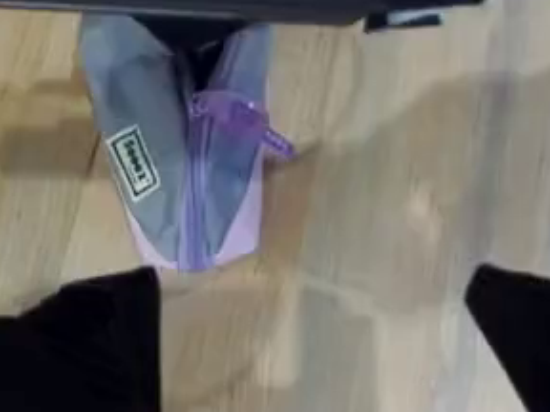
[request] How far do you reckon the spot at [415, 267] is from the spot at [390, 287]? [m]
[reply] Looks like 0.020 meters.
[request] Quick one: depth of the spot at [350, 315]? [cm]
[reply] Maybe 42.8 centimeters.
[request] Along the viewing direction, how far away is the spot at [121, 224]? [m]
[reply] That's 0.415 meters.
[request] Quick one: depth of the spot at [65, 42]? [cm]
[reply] 43.5 centimeters, roughly.
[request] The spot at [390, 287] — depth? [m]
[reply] Roughly 0.436 meters from the viewpoint.
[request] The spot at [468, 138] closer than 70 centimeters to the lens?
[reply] yes
